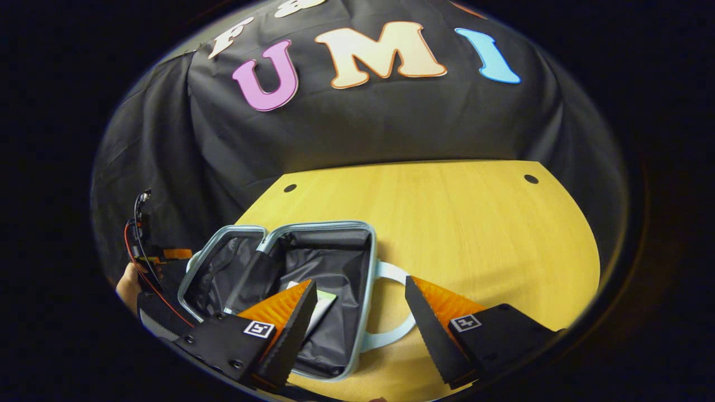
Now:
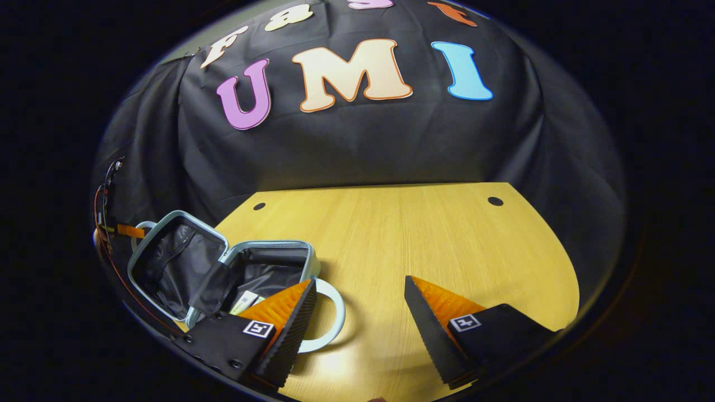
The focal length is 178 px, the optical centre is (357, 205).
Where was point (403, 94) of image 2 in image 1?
[438, 73]
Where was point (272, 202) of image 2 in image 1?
[304, 182]
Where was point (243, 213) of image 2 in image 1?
[273, 196]
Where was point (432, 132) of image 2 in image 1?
[468, 110]
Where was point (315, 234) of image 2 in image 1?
[359, 213]
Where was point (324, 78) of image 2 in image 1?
[354, 56]
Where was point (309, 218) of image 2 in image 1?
[350, 197]
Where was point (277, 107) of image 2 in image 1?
[306, 85]
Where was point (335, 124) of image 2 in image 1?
[371, 100]
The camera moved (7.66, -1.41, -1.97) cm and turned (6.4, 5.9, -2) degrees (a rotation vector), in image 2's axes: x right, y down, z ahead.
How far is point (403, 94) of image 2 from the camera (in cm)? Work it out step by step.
Same point in image 1: (438, 73)
Lens distortion: too large to triangulate
Estimated depth ≈ 44.7 cm
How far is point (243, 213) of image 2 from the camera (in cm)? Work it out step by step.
Same point in image 1: (273, 196)
Lens distortion: too large to triangulate
Estimated depth ≈ 65.5 cm
